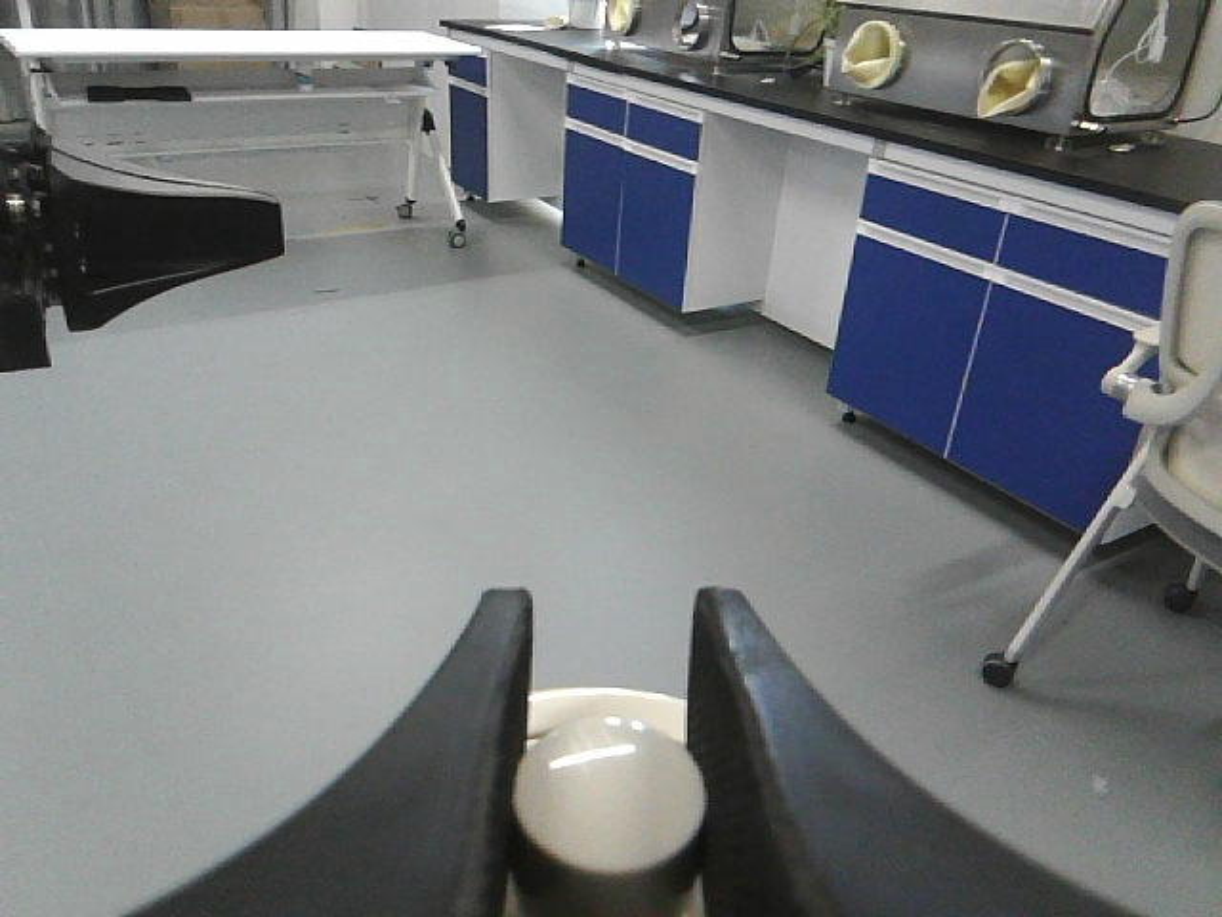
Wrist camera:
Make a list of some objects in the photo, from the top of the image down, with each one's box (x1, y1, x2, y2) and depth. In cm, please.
- white folding table: [0, 29, 479, 248], 278.6 cm
- blue cabinet: [561, 84, 701, 309], 304.8 cm
- blue cabinet: [451, 86, 489, 199], 393.1 cm
- blue cabinet: [829, 166, 1165, 529], 201.4 cm
- white office chair: [981, 203, 1222, 688], 132.0 cm

